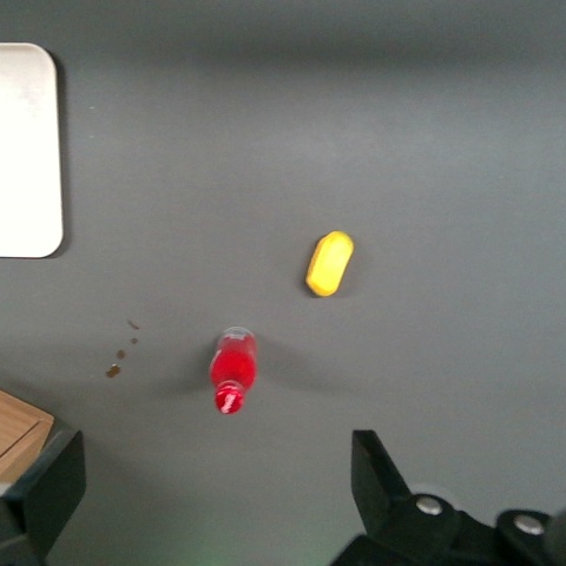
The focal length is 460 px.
How far ahead of your fingertips is the bottle, counting only the way the gripper faces?
1) 0.514 meters 2) 0.346 meters
2) 0.346 meters
